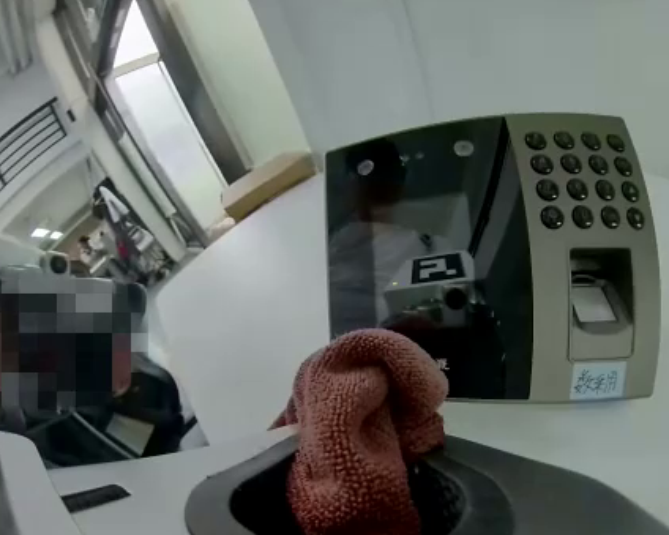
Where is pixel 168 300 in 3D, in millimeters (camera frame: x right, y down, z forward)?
(-321, 54, 408)

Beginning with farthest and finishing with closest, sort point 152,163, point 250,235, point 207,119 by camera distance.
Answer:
1. point 152,163
2. point 207,119
3. point 250,235

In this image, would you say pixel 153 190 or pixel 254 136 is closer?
pixel 254 136

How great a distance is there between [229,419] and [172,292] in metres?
0.363

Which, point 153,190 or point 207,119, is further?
point 153,190

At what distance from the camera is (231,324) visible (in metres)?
0.264

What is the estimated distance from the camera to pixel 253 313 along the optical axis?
0.863ft

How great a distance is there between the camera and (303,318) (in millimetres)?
223

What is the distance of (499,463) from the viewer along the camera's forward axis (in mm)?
50

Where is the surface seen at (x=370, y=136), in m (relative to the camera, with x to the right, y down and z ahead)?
(0.094, -0.368, 0.635)

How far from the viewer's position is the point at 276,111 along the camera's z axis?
1139mm

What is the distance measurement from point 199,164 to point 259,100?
1982 mm

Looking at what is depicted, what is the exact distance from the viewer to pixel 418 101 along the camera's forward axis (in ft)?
1.659

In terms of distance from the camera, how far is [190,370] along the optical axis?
0.756 feet

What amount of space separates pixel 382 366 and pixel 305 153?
781 mm

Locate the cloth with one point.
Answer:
(358, 445)

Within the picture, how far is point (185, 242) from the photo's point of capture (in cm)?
348.5

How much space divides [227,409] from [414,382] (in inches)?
6.82
